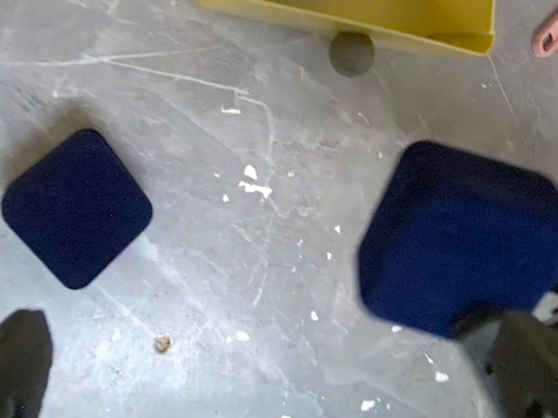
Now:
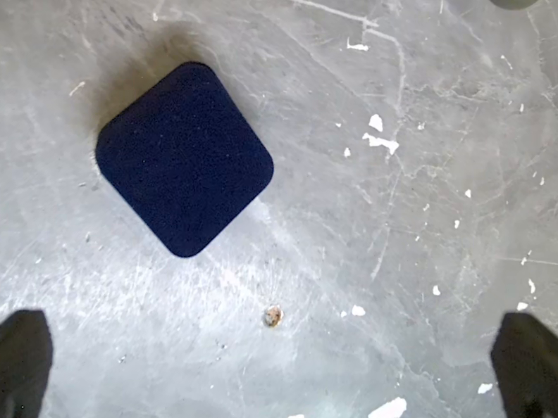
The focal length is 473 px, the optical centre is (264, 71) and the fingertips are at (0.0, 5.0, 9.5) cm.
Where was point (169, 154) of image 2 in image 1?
[62, 203]
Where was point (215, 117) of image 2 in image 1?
[103, 172]
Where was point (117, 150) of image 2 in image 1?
[18, 202]
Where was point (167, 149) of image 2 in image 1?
[60, 199]
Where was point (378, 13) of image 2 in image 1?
[247, 83]
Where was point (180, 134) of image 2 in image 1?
[71, 187]
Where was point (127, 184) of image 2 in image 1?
[26, 230]
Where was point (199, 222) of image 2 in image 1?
[88, 260]
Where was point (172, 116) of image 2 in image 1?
[64, 172]
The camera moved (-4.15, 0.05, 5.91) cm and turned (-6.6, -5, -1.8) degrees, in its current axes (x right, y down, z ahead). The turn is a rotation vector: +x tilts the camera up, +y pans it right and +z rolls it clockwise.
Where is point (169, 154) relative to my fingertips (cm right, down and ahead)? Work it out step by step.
Match in image 1: (62, 203)
Lens distortion: small
Corrected for the turn = (62, 203) rotated by (6.6, 5, 1.8) degrees = (110, 137)
Parallax in x = 110 - 169 = -59 px
Pixels from centre = 110 - 264 = -154 px
Depth = (focal length * move right - pixels from centre * move ahead) / parallax = (473 * (-4.15) - (-154) * 5.91) / (-59) = (-1962.95 - (-910.14)) / (-59) = -1052.81 / (-59) = 17.8 cm
Right of the camera: about -3.6 cm
Down from the camera: about 2.9 cm
Offset = (right, down, depth) - fingertips = (-3.6, 2.9, 17.8) - (0.0, 5.0, 9.5) = (-3.6, -2.1, 8.3) cm
Would the fingertips close on that exact spot? no
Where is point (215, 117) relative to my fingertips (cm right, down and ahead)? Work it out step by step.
Match in image 1: (103, 172)
Lens distortion: small
Corrected for the turn = (103, 172) rotated by (6.6, 5, 1.8) degrees = (148, 110)
Parallax in x = 148 - 215 = -67 px
Pixels from centre = 148 - 264 = -116 px
Depth = (focal length * move right - pixels from centre * move ahead) / parallax = (473 * (-4.15) - (-116) * 5.91) / (-67) = (-1962.95 - (-685.56)) / (-67) = -1277.39 / (-67) = 19.1 cm
Right of the camera: about -1.9 cm
Down from the camera: about 1.7 cm
Offset = (right, down, depth) - fingertips = (-1.9, 1.7, 19.1) - (0.0, 5.0, 9.5) = (-1.9, -3.3, 9.6) cm
Would the fingertips close on that exact spot? no
